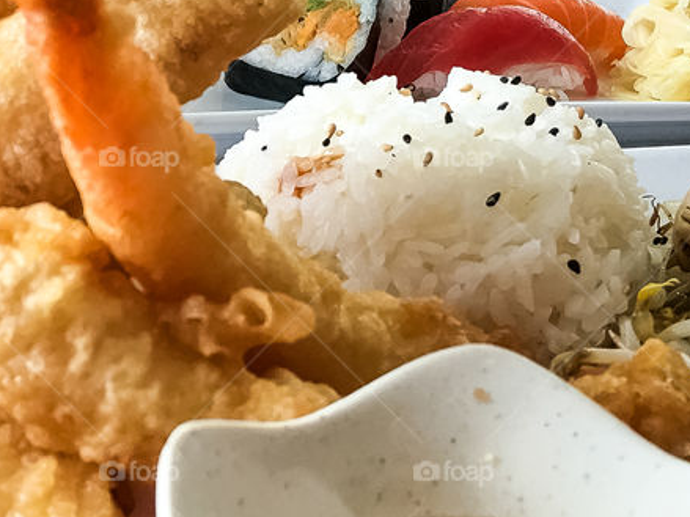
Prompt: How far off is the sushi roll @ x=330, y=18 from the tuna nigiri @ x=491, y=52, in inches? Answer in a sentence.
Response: They're about 1.8 inches apart.

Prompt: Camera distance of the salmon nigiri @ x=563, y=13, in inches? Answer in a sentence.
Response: It's about 22.0 inches away.

